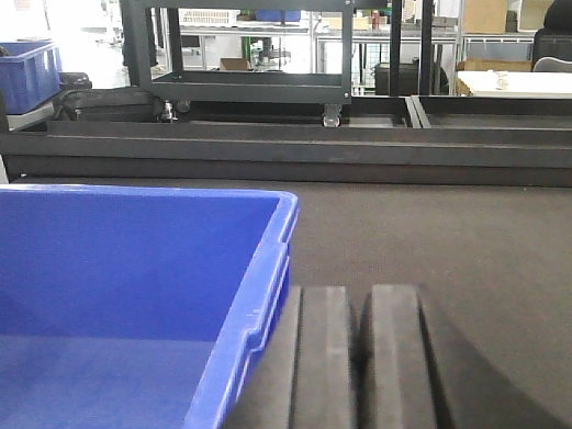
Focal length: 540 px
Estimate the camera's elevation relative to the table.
37.3 centimetres.
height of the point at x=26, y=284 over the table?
6.7 centimetres.
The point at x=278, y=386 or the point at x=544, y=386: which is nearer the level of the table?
The point at x=544, y=386.
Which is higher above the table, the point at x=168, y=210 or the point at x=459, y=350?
The point at x=459, y=350.
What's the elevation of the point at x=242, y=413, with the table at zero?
31.6 centimetres.
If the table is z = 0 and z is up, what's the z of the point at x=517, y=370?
0.0 centimetres.
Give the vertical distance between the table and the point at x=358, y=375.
31.6 centimetres.
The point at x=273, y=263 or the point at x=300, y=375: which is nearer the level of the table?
The point at x=273, y=263.
